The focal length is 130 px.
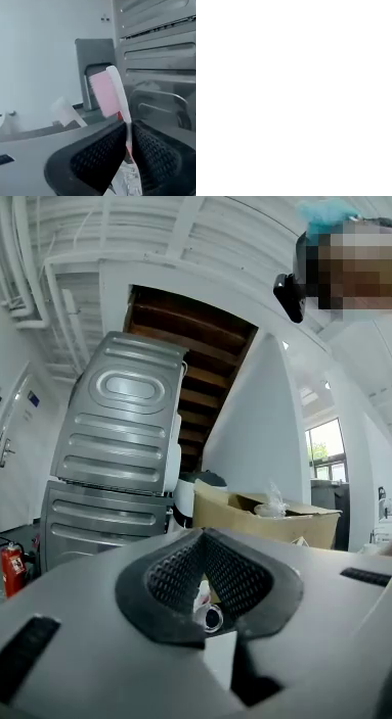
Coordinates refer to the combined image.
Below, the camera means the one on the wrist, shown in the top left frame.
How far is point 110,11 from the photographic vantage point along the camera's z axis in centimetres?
199.8

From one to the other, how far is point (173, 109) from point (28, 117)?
75.05 inches

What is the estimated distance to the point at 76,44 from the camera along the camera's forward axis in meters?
1.796

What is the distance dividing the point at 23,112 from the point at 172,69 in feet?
6.430

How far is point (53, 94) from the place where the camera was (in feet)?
6.302

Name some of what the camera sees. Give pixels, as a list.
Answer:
- pink toothbrush [104, 92]

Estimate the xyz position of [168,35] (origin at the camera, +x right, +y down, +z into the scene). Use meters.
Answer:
(0.254, -0.218, 0.374)

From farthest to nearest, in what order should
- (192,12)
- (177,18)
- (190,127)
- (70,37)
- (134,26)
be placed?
(70,37), (134,26), (190,127), (177,18), (192,12)

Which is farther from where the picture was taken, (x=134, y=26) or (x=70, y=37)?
(x=70, y=37)

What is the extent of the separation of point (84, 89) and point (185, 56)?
167.3cm

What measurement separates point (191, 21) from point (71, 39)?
1.861m

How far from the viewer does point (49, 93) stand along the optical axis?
6.239 feet

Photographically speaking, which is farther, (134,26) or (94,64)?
(94,64)

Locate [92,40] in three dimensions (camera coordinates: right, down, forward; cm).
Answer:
(-11.0, -88.6, 187.5)

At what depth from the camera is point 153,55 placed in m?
0.474

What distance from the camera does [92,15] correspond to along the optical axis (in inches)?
74.69

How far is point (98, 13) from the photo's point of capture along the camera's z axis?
193.0 centimetres

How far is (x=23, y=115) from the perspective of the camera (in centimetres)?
184.0
